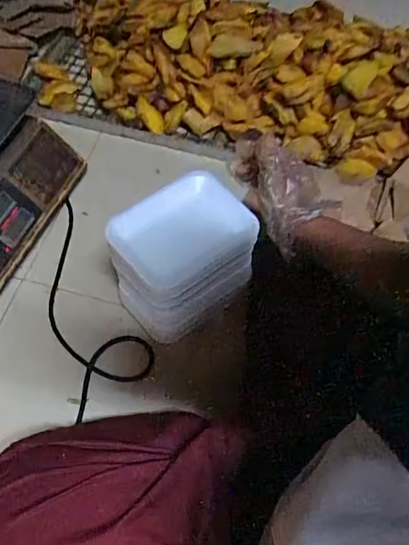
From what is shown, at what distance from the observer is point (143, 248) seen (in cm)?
56.1

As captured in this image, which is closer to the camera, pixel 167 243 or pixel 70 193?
pixel 167 243

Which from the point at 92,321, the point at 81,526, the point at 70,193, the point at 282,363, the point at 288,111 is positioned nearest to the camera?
the point at 81,526

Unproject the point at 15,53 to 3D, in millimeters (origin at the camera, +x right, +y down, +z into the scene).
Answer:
(-378, -420, 982)

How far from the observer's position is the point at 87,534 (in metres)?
0.37

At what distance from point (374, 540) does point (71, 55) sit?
104.3 centimetres

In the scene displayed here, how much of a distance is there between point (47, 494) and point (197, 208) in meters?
0.37

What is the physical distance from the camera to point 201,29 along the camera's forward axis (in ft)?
2.88

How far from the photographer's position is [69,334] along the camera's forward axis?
0.67 meters

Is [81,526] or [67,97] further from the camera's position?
[67,97]

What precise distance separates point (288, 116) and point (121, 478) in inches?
26.86

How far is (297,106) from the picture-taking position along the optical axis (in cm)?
87.8

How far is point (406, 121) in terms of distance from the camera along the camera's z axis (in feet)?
2.81

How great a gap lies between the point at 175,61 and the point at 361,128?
33.0 centimetres

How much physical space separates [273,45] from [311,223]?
47.3 centimetres

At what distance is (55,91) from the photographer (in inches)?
36.15

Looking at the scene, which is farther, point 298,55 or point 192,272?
point 298,55

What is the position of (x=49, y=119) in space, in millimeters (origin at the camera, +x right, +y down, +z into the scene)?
(-283, -266, 880)

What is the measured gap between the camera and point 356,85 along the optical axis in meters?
0.88

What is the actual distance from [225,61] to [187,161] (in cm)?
17.6

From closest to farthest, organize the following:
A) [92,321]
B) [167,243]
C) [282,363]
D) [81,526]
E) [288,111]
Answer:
[81,526]
[282,363]
[167,243]
[92,321]
[288,111]

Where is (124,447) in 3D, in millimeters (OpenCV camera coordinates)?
(-82, 179, 454)

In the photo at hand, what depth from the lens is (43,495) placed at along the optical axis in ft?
1.26
